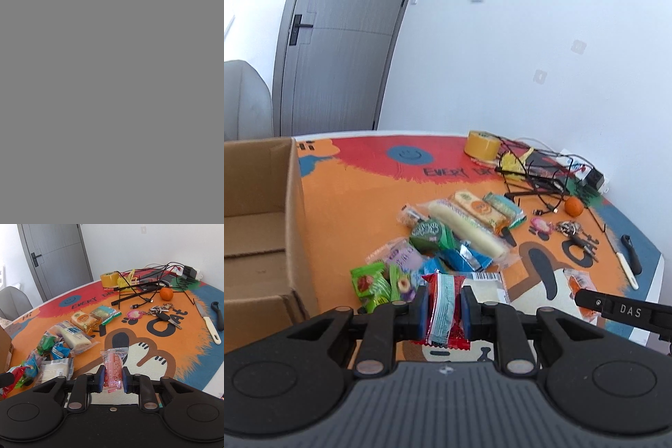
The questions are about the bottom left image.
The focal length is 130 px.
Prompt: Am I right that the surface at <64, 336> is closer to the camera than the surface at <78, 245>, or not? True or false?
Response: true

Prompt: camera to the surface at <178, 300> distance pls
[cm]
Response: 35.0cm

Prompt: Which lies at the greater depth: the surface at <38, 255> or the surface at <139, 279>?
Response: the surface at <38, 255>

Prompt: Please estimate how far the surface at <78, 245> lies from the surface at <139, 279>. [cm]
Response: 168.9cm

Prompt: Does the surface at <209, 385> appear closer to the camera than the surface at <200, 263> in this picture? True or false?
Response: true

